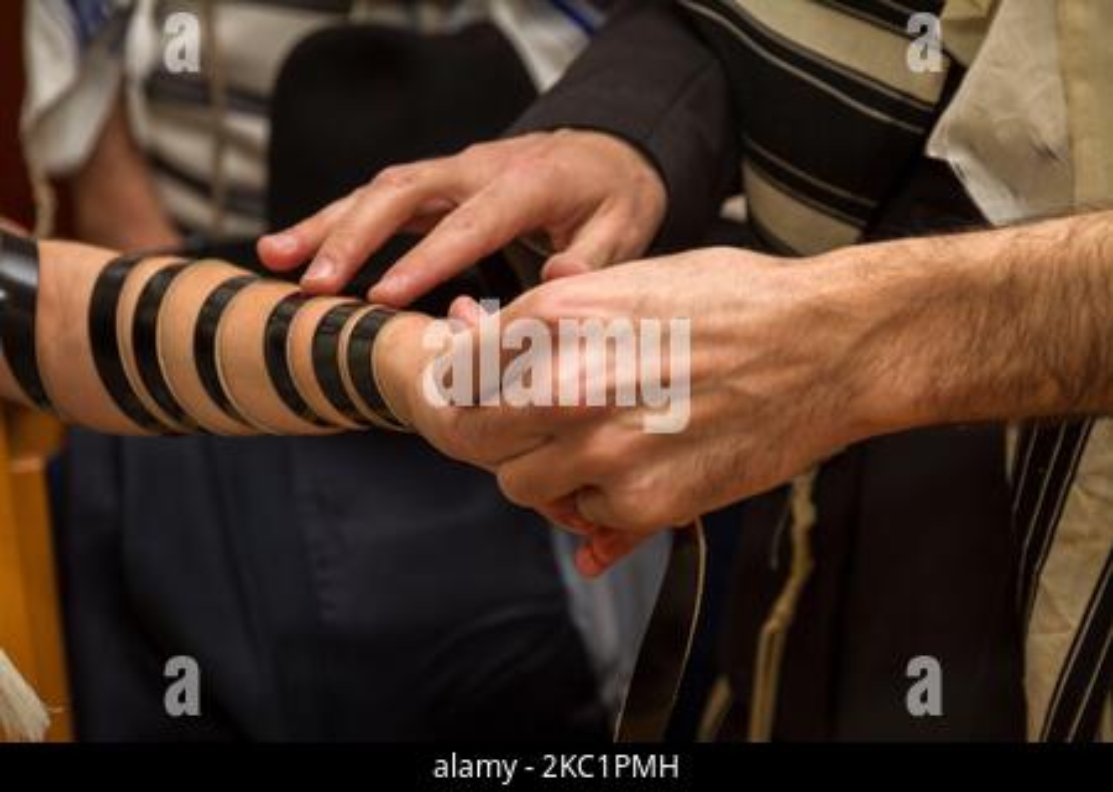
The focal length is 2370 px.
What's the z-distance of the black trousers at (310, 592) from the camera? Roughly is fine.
1.6 m.

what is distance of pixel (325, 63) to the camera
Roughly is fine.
1.8 m.

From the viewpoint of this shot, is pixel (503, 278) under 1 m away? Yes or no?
No.

